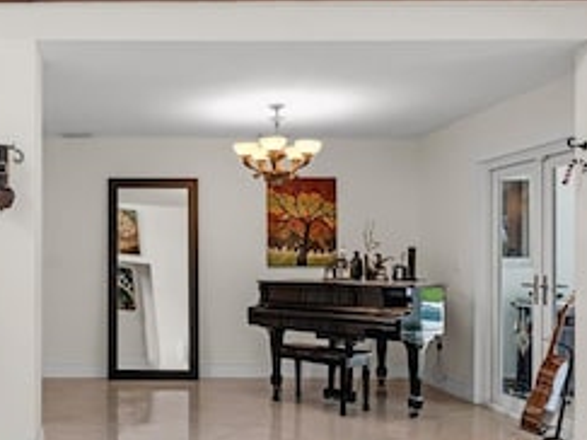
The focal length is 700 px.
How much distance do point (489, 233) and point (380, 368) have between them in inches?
54.3

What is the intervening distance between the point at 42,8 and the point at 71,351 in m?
3.82

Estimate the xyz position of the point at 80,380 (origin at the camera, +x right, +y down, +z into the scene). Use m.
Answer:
(-1.99, 1.51, 6.28)

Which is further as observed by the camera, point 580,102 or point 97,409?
point 97,409

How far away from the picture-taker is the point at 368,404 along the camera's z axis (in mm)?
5725

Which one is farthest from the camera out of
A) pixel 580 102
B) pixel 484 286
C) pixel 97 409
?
pixel 484 286

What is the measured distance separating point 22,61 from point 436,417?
3.88 m

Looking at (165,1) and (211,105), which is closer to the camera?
(165,1)

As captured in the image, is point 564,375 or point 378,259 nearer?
point 564,375

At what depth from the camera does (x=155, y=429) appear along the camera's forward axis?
4672 millimetres

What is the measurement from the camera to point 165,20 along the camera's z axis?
3.70m

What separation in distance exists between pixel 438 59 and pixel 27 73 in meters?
2.31

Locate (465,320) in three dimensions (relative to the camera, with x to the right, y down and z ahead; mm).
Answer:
(1359, 856, 6368)

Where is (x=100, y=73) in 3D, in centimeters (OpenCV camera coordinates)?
(-121, -91, 427)

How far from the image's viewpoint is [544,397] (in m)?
4.62

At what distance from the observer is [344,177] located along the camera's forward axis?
7.11m

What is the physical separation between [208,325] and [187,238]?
0.87 metres

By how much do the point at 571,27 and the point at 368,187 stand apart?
3194 mm

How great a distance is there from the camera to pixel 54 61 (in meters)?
3.96

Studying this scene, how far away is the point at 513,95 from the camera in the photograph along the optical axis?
553 centimetres

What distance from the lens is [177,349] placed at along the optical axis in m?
6.60

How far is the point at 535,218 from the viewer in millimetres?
5685

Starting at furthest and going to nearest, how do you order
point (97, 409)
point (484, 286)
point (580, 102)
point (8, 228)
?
point (484, 286)
point (97, 409)
point (580, 102)
point (8, 228)
